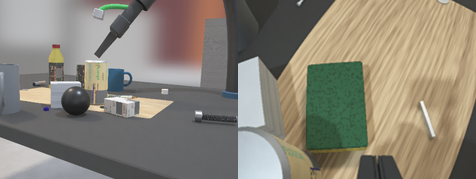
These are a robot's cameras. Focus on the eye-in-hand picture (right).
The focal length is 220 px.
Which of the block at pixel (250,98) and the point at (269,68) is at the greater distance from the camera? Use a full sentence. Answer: When the block at pixel (250,98) and the point at (269,68) are compared by camera distance, the farther is the point at (269,68).
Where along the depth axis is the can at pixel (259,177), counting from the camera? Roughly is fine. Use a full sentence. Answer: Measured from the camera, the can at pixel (259,177) is 11 centimetres away.
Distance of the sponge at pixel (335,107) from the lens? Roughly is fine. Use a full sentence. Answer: Along the camera's viewing axis, the sponge at pixel (335,107) is 22 centimetres out.
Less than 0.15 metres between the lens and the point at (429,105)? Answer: no
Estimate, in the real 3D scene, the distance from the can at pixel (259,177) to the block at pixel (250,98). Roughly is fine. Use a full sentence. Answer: The block at pixel (250,98) lies at a distance from the can at pixel (259,177) of about 10 centimetres.
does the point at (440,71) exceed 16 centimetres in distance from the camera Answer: yes
